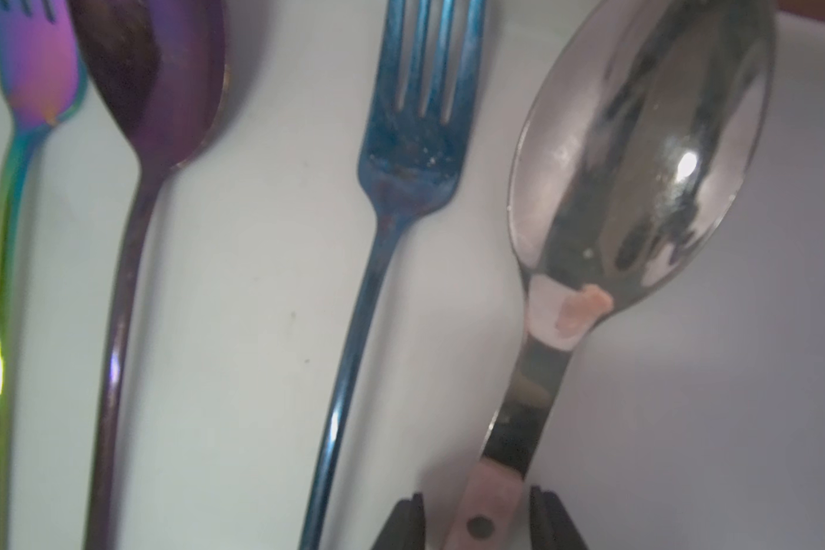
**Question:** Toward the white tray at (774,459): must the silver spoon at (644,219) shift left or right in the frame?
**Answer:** right

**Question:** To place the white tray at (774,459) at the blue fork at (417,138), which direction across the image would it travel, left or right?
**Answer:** left

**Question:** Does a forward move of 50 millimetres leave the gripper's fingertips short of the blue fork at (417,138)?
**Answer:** nope

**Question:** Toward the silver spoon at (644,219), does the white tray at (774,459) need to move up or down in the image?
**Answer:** up

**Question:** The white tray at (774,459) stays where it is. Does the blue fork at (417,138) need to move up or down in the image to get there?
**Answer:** down

